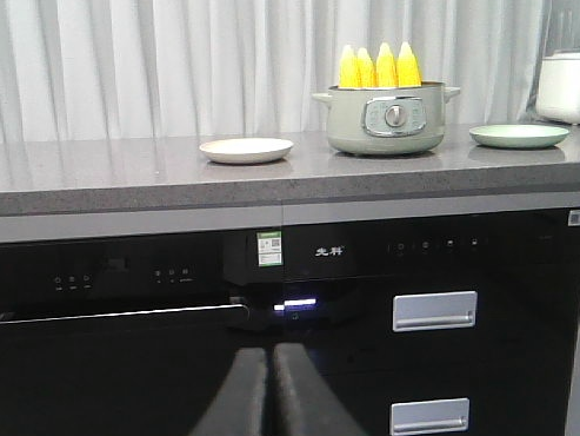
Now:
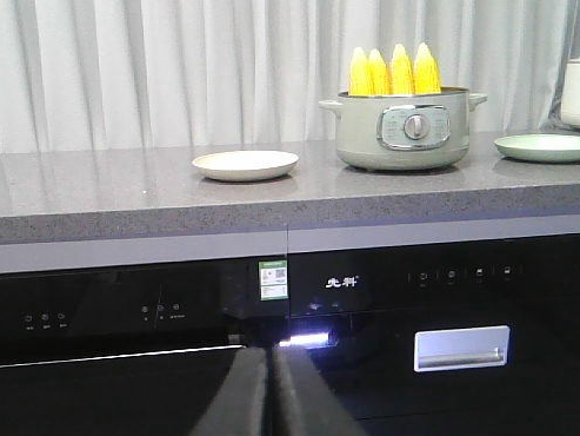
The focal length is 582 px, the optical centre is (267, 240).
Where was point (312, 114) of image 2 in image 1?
[308, 107]
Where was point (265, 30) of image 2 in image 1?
[265, 30]
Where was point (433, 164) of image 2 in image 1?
[411, 149]
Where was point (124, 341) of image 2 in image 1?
[140, 301]
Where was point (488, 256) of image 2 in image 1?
[458, 229]
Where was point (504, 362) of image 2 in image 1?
[472, 323]
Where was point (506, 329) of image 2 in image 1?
[474, 294]
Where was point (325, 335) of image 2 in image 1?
[314, 298]
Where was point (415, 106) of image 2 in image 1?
[396, 97]
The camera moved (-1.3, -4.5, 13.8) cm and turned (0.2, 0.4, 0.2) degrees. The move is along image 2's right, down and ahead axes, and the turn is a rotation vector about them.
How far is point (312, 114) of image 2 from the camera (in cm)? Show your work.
Same point in image 1: (308, 107)
Lens distortion: small
Corrected for the turn = (308, 107) rotated by (-0.2, -0.4, -0.2) degrees = (303, 109)
Parallax in x = 303 − 312 = -9 px, too small to triangulate
Depth ≈ 146.8 cm
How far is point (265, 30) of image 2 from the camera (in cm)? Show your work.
Same point in image 1: (265, 30)
Lens distortion: small
Corrected for the turn = (265, 30) rotated by (-0.2, -0.4, -0.2) degrees = (260, 32)
Parallax in x = 260 − 265 = -5 px, too small to triangulate
Depth ≈ 138.5 cm
